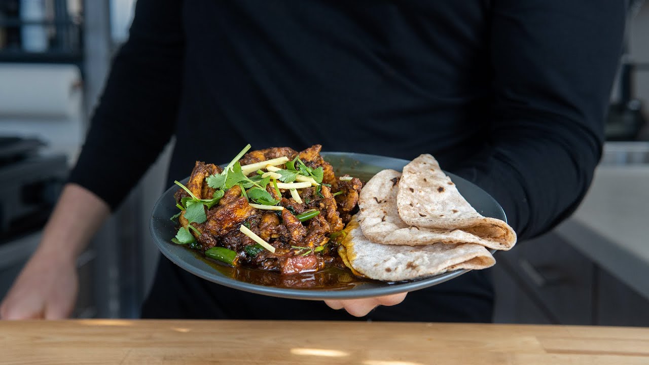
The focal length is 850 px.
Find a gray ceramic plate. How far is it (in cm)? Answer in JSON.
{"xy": [318, 279], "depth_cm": 64.5}
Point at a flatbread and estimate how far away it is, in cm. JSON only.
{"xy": [407, 257], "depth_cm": 67.5}
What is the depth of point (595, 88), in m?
0.86
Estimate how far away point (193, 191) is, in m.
0.70
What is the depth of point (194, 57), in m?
1.00
